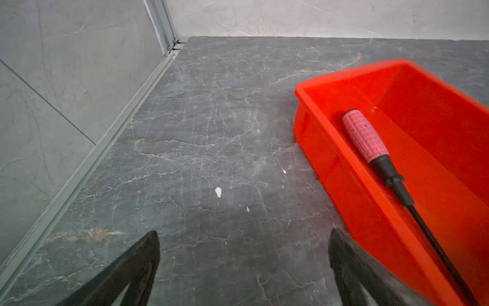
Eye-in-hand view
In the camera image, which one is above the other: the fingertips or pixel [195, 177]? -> pixel [195, 177]
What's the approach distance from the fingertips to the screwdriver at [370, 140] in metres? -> roughly 0.087 m
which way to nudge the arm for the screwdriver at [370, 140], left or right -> right
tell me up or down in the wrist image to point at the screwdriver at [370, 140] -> up
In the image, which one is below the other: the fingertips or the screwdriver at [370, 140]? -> the fingertips
